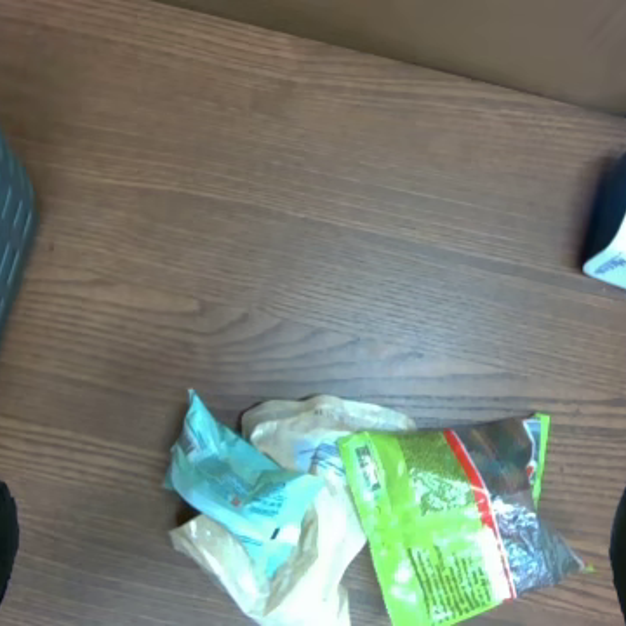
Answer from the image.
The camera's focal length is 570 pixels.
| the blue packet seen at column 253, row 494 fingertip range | 0.290 m. |
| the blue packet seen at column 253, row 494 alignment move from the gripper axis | Left 0.035 m, down 0.197 m. |
